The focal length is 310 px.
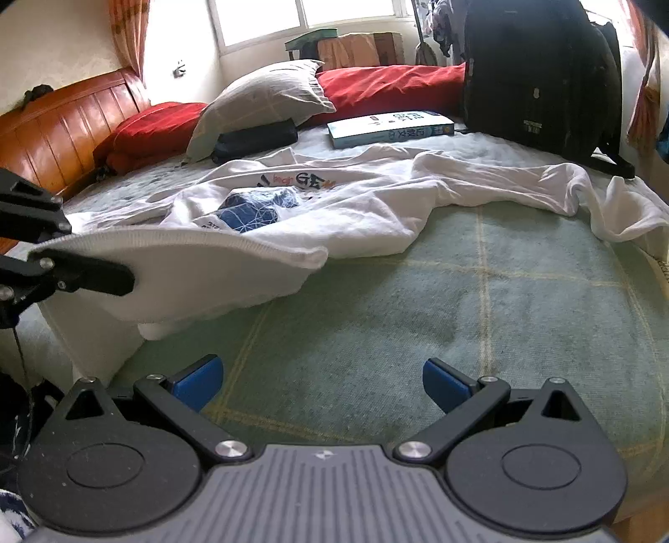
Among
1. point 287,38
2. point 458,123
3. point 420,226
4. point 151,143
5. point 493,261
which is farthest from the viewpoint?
point 287,38

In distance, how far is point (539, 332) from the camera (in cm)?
17.2

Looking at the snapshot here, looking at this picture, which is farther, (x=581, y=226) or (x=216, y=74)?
(x=216, y=74)

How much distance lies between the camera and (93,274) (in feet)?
0.377

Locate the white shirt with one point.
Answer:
[335, 201]

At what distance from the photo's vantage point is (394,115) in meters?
0.650

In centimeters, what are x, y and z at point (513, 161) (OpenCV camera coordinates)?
(31.1, -20.3, 40.6)

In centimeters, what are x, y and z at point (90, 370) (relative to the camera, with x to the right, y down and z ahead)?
(-16.0, 5.8, 16.3)

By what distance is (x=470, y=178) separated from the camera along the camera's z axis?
0.318 m

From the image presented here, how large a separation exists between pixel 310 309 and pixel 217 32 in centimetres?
304.6

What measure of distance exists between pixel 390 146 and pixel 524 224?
0.854 feet

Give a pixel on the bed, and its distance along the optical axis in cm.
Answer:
(460,301), 20.6 cm

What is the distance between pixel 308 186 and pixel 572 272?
332mm

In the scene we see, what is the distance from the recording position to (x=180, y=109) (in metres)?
1.100

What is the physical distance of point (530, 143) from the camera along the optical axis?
47.3 centimetres

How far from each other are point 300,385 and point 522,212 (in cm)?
28.5

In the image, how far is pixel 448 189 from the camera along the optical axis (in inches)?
11.67

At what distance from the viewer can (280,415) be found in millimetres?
172

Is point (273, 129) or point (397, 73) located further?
point (397, 73)
